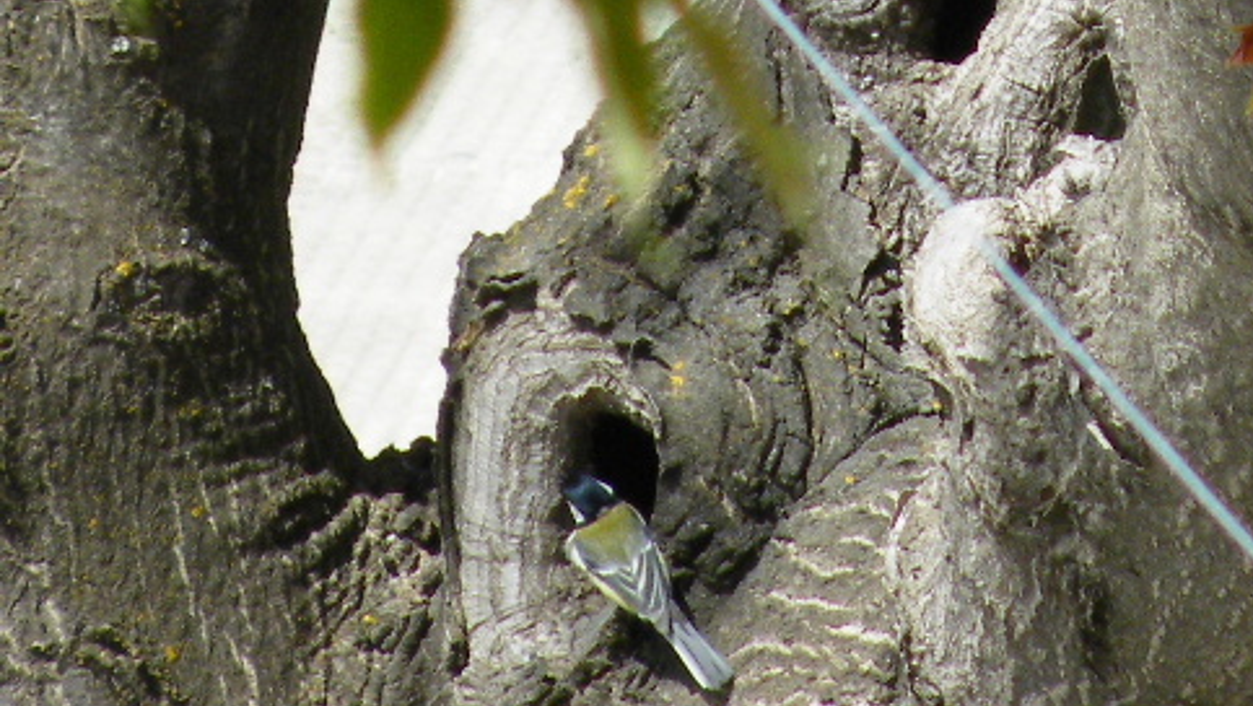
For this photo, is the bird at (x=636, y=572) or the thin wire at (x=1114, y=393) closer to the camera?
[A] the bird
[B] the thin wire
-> [B] the thin wire
